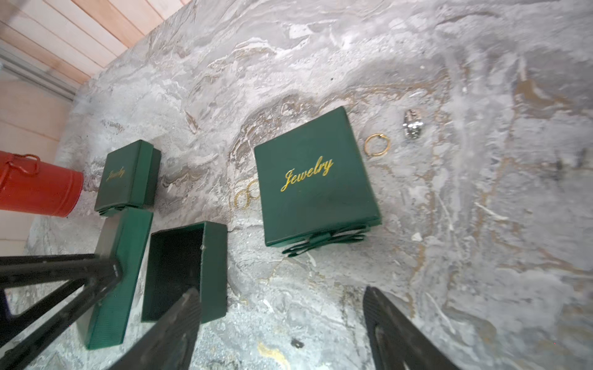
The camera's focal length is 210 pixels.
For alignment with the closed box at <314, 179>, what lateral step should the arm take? Right 2.2 centimeters
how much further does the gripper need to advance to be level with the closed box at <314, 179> 8.1 centimeters
